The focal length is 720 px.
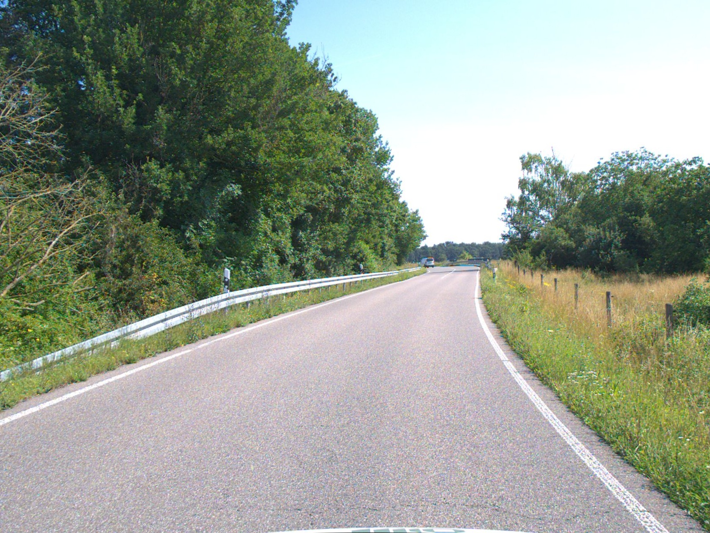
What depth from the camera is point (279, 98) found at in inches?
894

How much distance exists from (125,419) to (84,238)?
35.4 ft

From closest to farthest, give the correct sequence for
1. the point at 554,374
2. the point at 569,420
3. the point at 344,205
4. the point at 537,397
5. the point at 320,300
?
the point at 569,420
the point at 537,397
the point at 554,374
the point at 320,300
the point at 344,205

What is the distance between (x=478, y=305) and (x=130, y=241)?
11185 mm

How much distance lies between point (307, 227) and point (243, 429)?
29.1 metres

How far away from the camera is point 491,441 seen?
6.18 metres

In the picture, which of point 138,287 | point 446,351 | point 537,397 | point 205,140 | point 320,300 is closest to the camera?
point 537,397

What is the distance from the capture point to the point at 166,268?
19127mm

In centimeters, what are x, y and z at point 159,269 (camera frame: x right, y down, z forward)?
(-509, 7, 1883)

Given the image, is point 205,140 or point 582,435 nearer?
point 582,435

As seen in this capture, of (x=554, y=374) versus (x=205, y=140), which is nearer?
(x=554, y=374)

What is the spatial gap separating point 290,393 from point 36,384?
285 centimetres

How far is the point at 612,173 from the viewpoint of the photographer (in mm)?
76383

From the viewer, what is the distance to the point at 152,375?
9498 mm

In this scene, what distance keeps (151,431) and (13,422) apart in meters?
1.46

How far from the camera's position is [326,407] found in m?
7.51

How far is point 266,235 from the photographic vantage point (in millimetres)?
29119

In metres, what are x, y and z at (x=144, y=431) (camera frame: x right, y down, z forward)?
(-1.86, 1.39, 6.39)

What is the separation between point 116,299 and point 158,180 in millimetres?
3611

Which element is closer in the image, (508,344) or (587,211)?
(508,344)

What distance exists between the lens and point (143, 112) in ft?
73.4

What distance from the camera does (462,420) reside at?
6.98 m

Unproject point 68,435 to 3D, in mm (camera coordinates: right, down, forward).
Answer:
(-2483, 1396, 6276)
